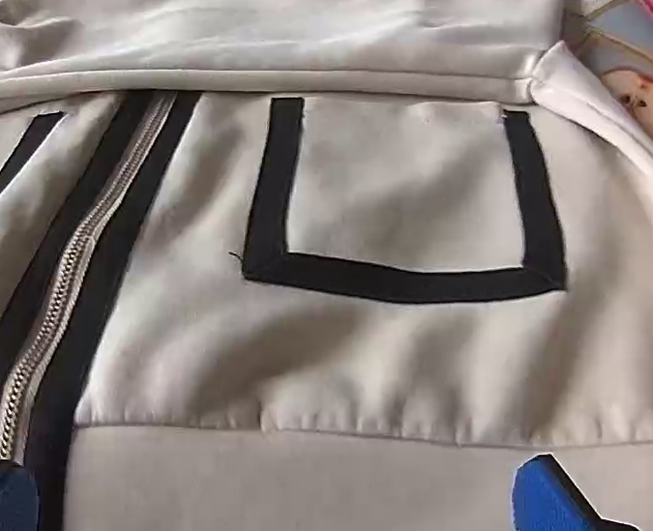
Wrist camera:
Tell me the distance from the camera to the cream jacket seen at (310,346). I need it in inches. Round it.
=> Roughly 7 in.
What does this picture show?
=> A close-up of a light cream jacket with black trim and a zipper, with blue-and-black gripper tips at the bottom edge.
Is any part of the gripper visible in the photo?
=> Yes, at the bottom edge.
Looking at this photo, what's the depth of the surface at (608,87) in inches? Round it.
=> Roughly 11 in.
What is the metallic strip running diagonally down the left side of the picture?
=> It is a zipper.
